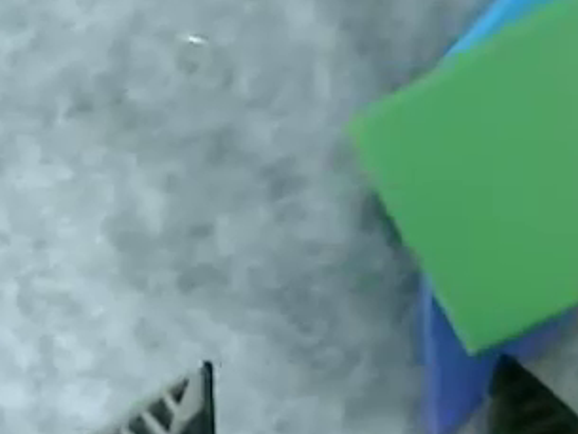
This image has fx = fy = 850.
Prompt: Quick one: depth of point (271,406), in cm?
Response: 13 cm

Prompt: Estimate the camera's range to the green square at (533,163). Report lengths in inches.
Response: 4 in

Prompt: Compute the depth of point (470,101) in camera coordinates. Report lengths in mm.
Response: 105 mm

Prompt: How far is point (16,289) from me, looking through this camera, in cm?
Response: 14 cm

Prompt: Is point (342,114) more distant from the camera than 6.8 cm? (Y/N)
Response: Y

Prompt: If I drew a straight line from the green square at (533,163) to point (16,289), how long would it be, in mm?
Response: 84 mm

